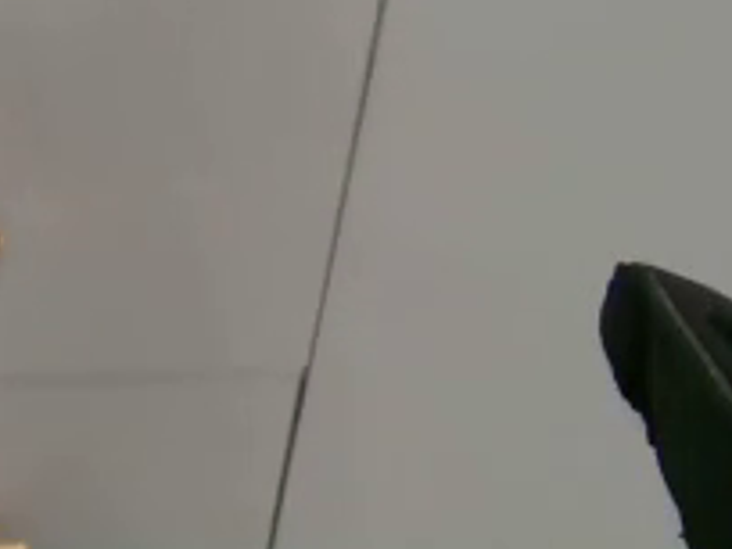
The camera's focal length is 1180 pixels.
Operator: Let me know the depth of pixel column 378, row 285. Tell me briefly.
Robot: Looks like 57.7 cm.
Operator: how far between pixel column 145, row 321 and pixel column 123, row 450
Tell me briefly.
Robot: The distance is about 11.0 cm.
Operator: Depth to pixel column 324, row 464, please. Tell me briefly.
Robot: It's about 69.1 cm away.
